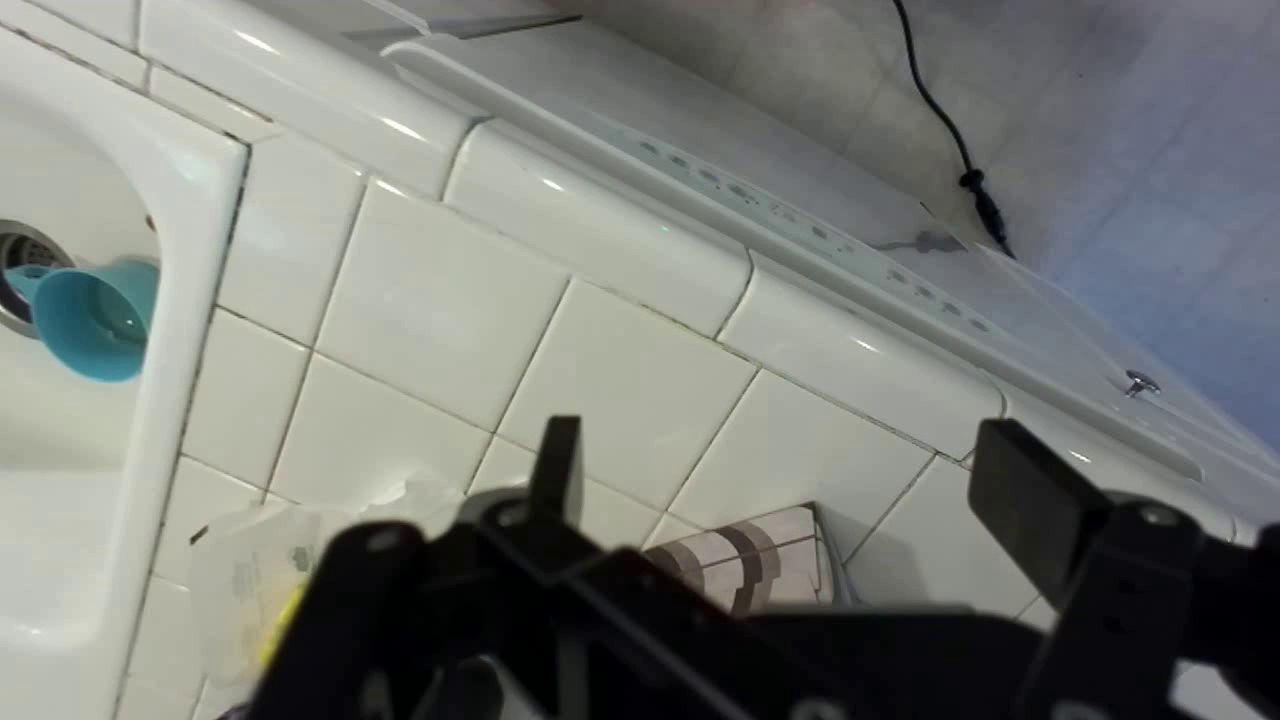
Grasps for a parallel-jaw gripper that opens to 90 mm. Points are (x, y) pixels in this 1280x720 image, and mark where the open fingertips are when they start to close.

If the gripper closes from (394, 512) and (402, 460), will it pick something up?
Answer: Yes

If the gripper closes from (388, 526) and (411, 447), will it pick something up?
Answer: Yes

